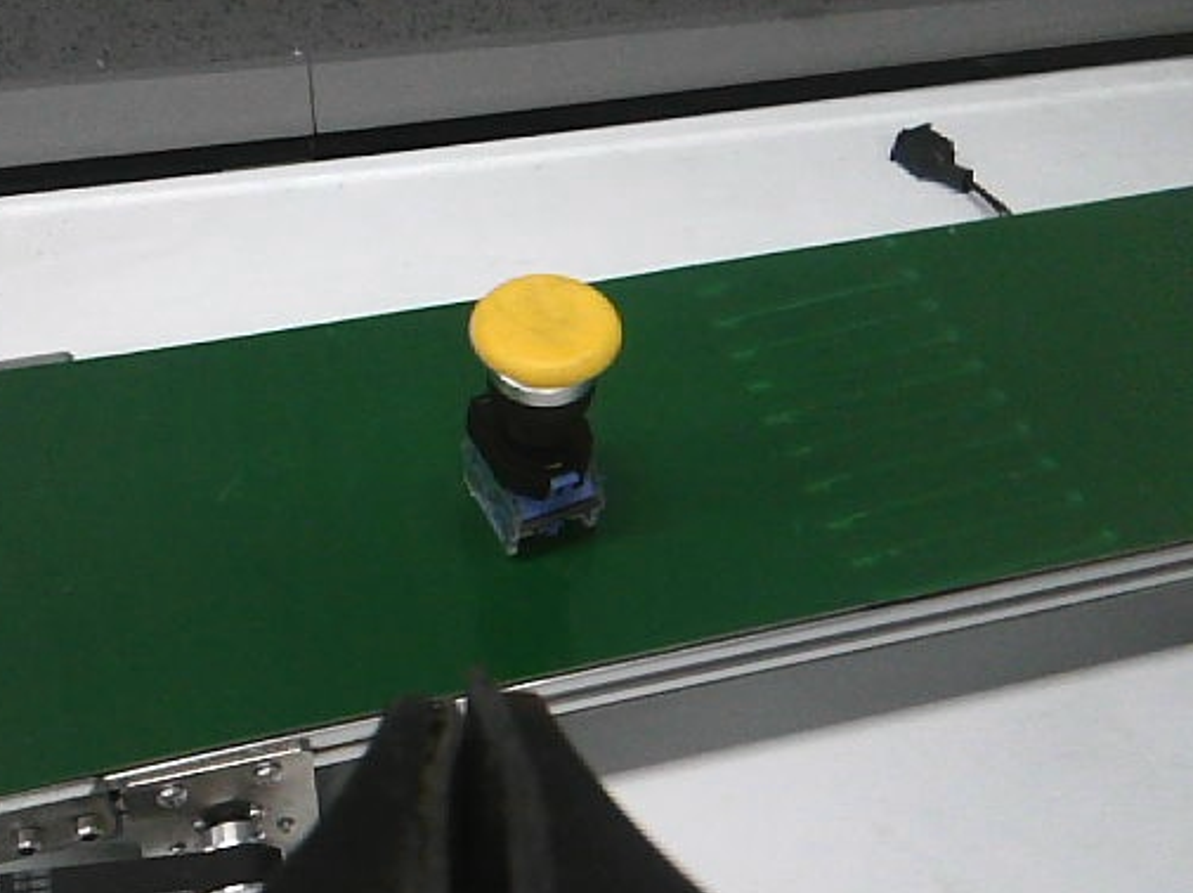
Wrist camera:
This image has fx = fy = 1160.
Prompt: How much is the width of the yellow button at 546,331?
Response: 36 millimeters

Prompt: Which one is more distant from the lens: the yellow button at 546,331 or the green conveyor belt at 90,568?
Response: the green conveyor belt

